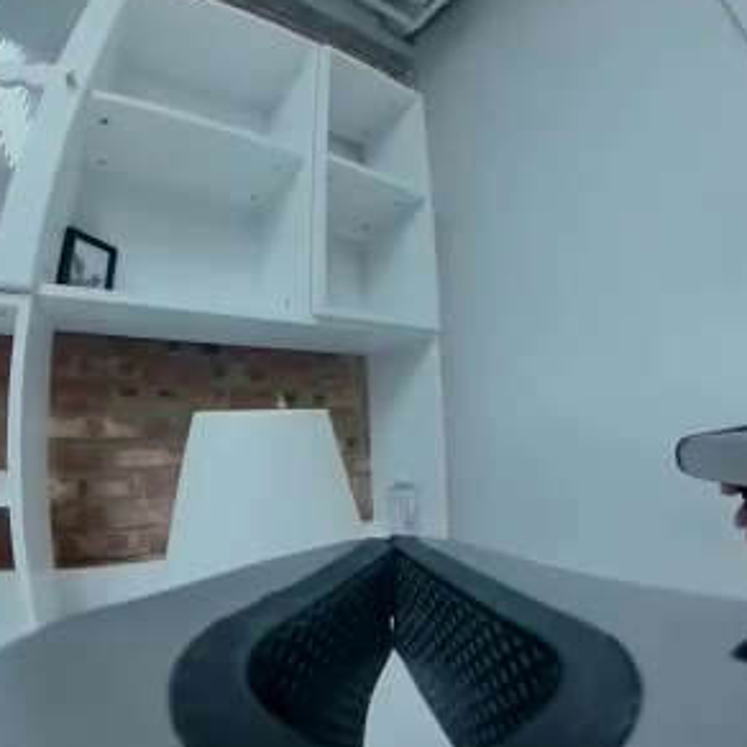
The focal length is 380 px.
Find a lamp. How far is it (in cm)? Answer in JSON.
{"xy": [259, 487], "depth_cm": 32.9}
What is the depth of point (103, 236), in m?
0.63
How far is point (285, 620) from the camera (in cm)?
6.2
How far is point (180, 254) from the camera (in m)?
0.72
